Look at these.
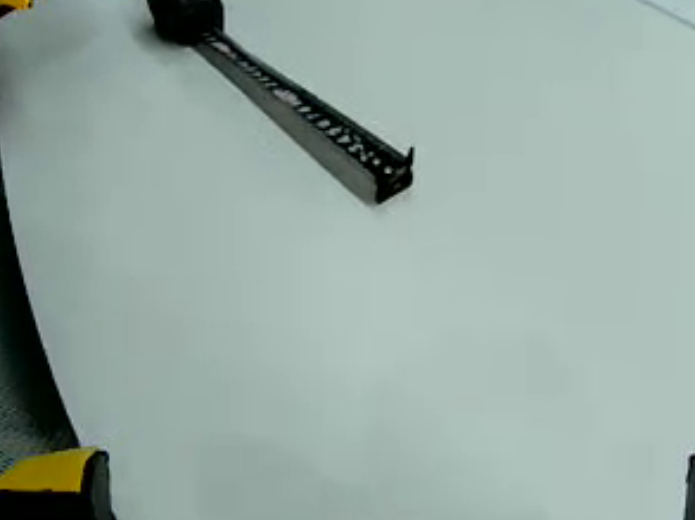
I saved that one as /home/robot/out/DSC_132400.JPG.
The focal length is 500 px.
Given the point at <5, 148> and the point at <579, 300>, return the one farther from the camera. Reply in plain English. Comparing the point at <5, 148> with the point at <579, 300>, the object at greater depth is the point at <5, 148>.
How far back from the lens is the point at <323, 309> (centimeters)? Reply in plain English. Relative to the camera, the point at <323, 309> sits at a depth of 21.4 cm.
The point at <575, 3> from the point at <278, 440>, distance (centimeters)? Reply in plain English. The direct distance between the point at <575, 3> and the point at <278, 440> works out to 40.2 cm.
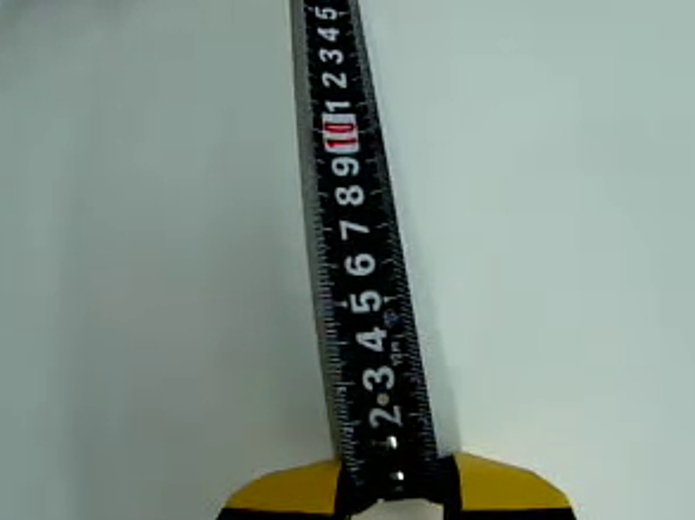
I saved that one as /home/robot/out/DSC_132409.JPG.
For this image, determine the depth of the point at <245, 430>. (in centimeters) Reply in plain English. Seen from the camera, the point at <245, 430> lies at a depth of 13.6 cm.
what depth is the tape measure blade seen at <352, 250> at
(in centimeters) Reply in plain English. The z-distance from the camera to the tape measure blade seen at <352, 250> is 12.2 cm.
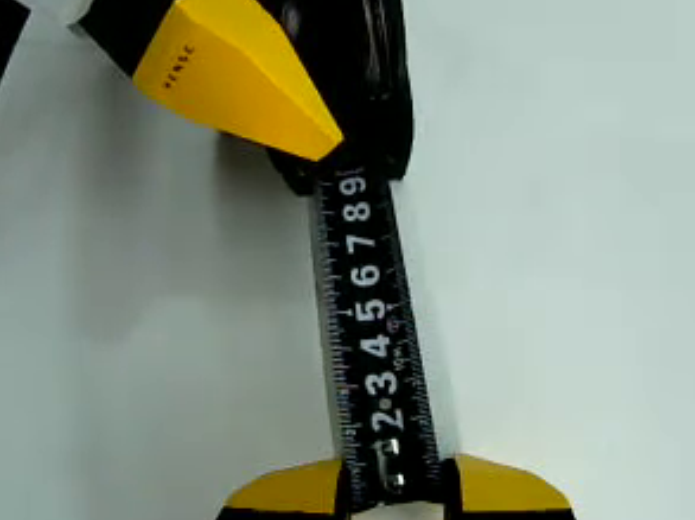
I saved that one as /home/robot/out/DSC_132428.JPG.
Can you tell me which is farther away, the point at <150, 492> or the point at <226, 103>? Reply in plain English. In this photo, of the point at <150, 492> and the point at <226, 103>, the more distant one is the point at <150, 492>.
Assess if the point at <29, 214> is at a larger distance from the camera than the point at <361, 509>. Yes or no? yes
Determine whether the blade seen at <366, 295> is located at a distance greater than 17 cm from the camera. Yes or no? no
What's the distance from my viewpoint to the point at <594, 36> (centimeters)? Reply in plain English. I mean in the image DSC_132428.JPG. The depth of the point at <594, 36> is 16.3 cm.
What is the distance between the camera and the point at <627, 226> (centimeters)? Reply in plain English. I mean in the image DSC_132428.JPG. The estimated depth of the point at <627, 226> from the camera is 14.0 cm.
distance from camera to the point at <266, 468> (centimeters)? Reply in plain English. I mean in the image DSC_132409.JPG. The range from the camera to the point at <266, 468> is 13.3 cm.
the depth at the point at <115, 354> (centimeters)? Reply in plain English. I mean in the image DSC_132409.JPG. The camera is separated from the point at <115, 354> by 14.6 cm.
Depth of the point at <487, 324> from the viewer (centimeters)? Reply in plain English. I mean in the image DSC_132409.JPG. The point at <487, 324> appears at a camera distance of 13.3 cm.
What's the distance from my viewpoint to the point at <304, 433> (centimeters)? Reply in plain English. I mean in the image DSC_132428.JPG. Along the camera's viewing axis, the point at <304, 433> is 13.7 cm out.
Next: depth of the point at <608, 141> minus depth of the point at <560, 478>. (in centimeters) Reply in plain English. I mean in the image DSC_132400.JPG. Relative to the camera, the point at <608, 141> is deeper than the point at <560, 478> by 9.6 cm.
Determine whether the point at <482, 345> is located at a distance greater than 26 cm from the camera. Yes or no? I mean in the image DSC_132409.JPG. no
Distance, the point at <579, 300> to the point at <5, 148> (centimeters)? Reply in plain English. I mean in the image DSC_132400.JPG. The Euclidean distance from the point at <579, 300> to the point at <5, 148> measures 38.3 cm.
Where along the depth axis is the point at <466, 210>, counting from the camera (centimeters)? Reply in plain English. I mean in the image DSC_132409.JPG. The z-distance from the camera to the point at <466, 210> is 14.0 cm.
